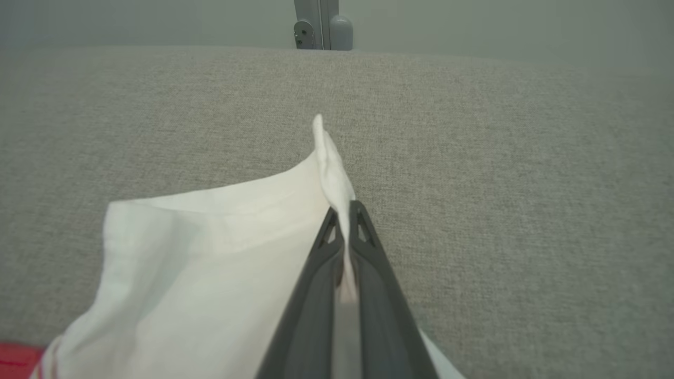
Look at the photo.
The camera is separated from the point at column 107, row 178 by 12.2 centimetres.
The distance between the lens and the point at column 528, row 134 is 13.1 centimetres.
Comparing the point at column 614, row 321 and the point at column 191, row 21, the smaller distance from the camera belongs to the point at column 614, row 321.
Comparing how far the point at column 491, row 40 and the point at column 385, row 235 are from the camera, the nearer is the point at column 385, row 235.
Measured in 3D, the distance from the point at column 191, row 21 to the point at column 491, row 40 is 50.4 centimetres.
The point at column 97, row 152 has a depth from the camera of 12.9 centimetres.
